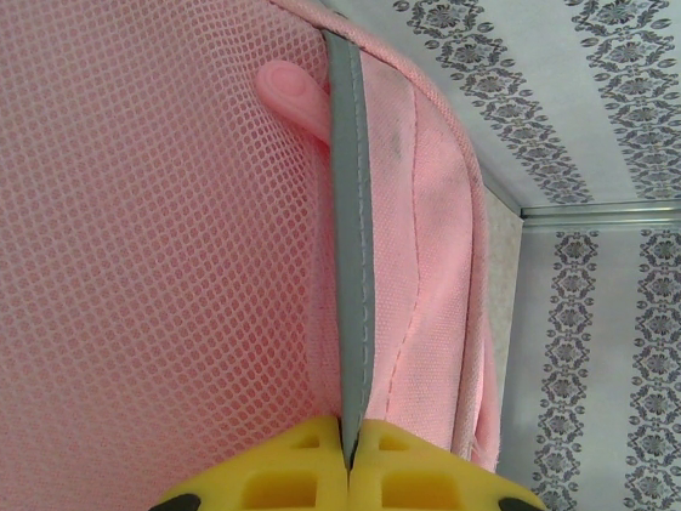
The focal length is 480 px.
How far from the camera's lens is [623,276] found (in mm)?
773

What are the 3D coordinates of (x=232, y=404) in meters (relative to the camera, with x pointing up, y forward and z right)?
(-0.036, 0.113, -0.026)

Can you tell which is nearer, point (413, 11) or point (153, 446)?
point (153, 446)

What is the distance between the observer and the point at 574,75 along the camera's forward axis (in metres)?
0.496

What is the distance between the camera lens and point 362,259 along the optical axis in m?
0.100

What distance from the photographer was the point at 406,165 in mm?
140

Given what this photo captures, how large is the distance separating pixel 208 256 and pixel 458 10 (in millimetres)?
410

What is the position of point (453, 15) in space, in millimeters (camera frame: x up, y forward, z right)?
(220, 441, 104)

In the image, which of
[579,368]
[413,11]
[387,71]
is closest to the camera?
[387,71]

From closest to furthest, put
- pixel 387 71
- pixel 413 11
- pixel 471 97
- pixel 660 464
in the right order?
pixel 387 71, pixel 413 11, pixel 471 97, pixel 660 464

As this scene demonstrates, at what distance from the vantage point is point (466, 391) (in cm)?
14.9

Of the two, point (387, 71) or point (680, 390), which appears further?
point (680, 390)

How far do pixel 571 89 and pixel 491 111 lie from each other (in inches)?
3.74

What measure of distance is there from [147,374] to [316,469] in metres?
0.057

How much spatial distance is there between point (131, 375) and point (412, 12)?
0.437 m

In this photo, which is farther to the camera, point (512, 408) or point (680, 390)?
point (512, 408)

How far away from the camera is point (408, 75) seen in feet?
0.473

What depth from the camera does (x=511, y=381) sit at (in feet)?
2.736

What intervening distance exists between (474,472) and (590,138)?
642 millimetres

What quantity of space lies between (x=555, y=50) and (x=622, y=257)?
0.456 meters

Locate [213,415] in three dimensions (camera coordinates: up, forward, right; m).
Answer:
(-0.038, 0.112, -0.030)

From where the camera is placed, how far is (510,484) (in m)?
0.066

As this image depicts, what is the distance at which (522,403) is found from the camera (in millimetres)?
813
